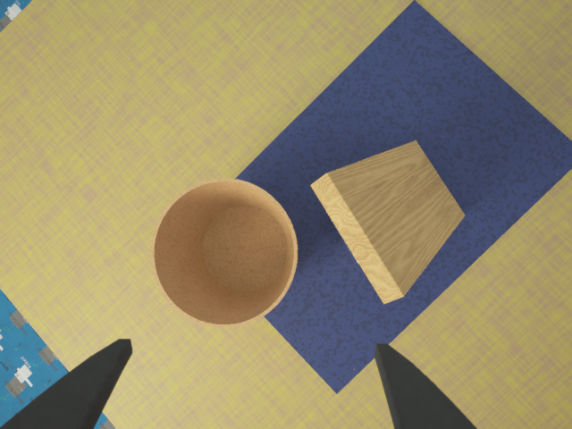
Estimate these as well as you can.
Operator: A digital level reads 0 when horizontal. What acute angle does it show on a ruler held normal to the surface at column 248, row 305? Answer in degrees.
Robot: Roughly 9°.
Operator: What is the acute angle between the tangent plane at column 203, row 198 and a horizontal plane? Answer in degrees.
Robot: Roughly 83°.
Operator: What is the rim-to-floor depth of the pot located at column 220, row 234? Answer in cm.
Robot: Roughly 10.8 cm.
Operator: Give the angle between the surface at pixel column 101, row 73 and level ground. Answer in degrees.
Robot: Roughly 0°.
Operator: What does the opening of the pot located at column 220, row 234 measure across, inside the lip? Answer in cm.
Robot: Roughly 14.1 cm.
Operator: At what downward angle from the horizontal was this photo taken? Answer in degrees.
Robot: Roughly 84°.
